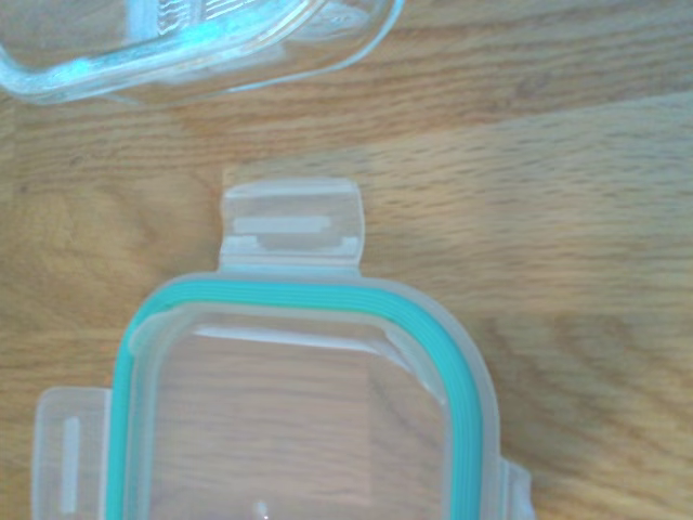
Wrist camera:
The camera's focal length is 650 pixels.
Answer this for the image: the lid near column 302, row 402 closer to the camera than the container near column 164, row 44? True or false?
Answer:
False
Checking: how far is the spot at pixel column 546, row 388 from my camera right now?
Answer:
Around 16 centimeters
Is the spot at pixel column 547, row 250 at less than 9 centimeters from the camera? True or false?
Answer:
False
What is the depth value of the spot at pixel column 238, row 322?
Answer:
Around 20 centimeters
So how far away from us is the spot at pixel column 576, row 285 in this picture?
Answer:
Around 16 centimeters
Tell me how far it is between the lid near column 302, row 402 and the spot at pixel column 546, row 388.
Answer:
Around 7 centimeters
